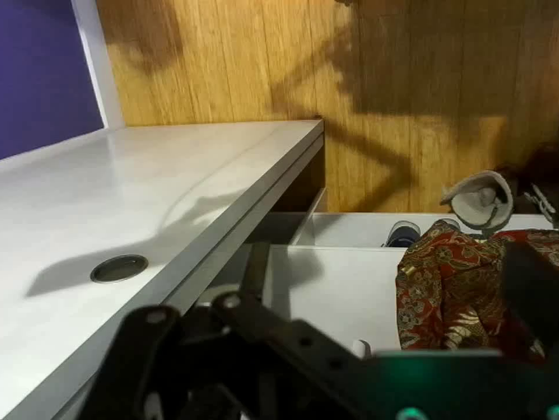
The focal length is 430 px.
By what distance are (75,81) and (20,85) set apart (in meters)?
0.194

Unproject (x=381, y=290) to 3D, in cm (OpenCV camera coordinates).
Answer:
(23.6, 18.6, 97.6)

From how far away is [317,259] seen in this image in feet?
3.282

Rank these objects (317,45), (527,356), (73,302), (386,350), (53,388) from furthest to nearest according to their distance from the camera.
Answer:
(317,45) > (386,350) > (527,356) > (73,302) > (53,388)

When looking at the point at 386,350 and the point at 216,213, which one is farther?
the point at 386,350

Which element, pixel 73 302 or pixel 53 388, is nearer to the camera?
pixel 53 388

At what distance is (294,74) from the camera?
4.322ft

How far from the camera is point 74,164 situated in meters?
1.070

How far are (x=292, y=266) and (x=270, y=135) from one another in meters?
0.385

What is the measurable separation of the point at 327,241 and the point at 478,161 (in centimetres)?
51.4

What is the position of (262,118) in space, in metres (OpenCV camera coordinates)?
(-0.053, -0.300, 1.402)

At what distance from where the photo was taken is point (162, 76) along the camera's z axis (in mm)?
1456

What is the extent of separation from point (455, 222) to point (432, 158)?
0.305 metres

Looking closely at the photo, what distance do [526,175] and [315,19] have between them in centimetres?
73.7

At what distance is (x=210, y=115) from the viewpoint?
145.6 cm

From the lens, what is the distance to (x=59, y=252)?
1.937 ft

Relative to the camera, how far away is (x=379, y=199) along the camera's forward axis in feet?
4.496

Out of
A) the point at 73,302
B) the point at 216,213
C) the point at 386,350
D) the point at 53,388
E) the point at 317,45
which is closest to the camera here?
the point at 53,388

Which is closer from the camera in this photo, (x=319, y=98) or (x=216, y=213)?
(x=216, y=213)

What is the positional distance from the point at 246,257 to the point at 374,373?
998 millimetres

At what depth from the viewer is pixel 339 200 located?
1415 mm

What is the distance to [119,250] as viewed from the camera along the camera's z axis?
577 millimetres

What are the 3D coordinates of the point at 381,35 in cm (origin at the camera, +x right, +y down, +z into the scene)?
(28.8, -49.3, 119.7)
